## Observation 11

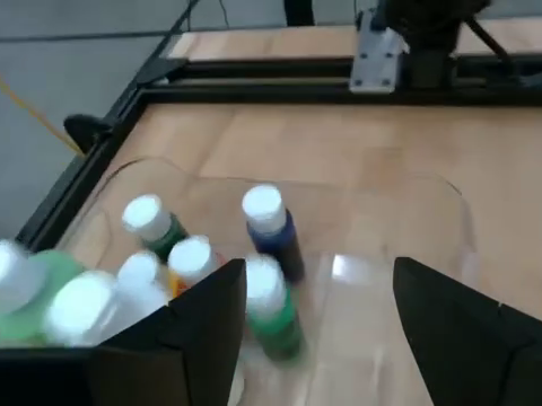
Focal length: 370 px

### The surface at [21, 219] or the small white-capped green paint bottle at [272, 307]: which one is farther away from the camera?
the surface at [21, 219]

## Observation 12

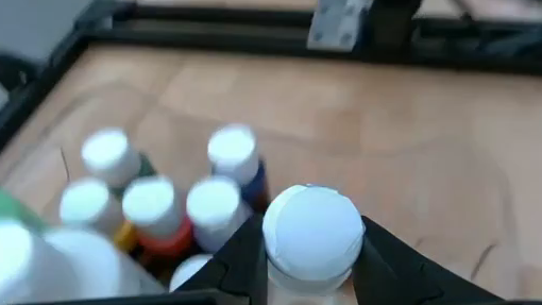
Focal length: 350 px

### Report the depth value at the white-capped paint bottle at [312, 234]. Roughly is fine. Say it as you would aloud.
three inches

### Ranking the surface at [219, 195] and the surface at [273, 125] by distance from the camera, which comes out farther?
the surface at [273, 125]

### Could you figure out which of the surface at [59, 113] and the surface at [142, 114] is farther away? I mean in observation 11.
the surface at [59, 113]

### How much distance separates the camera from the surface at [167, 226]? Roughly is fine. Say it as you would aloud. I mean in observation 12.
seven inches

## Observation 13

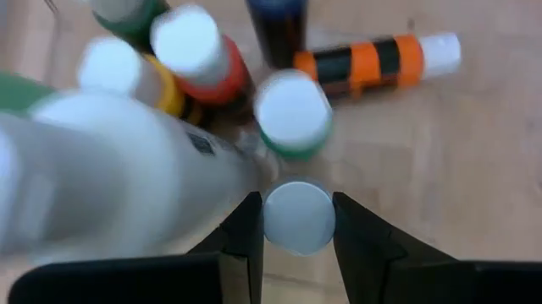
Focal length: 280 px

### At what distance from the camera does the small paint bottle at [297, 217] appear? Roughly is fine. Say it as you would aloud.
four inches

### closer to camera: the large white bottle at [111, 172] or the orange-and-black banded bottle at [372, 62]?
the large white bottle

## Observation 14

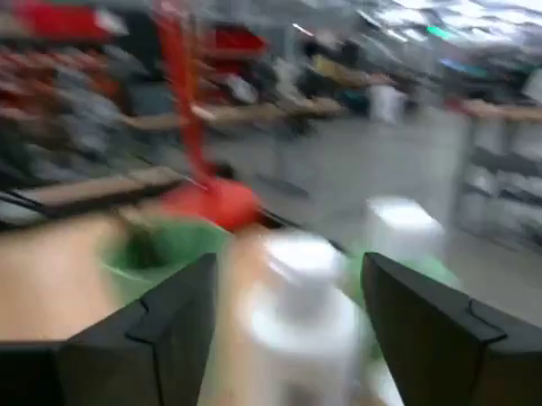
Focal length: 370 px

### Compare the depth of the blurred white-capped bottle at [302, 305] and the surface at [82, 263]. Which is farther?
the surface at [82, 263]

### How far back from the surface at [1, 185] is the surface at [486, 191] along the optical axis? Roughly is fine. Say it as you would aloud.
eighty-eight inches

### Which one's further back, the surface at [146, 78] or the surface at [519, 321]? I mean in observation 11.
the surface at [146, 78]

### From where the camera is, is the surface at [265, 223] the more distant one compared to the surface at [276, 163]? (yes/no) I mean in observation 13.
no

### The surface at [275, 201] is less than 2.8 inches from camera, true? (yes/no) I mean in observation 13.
no

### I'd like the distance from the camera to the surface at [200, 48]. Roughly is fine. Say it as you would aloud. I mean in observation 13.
four inches

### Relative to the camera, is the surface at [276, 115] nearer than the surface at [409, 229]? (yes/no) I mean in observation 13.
yes

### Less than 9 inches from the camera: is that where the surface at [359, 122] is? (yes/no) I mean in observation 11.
no

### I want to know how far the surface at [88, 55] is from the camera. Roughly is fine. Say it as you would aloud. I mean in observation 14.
seventy-four inches

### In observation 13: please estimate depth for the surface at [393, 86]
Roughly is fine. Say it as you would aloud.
seven inches

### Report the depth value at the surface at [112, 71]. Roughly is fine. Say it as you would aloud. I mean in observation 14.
seventy-eight inches

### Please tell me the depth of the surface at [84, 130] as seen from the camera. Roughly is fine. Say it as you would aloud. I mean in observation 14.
seventy-seven inches

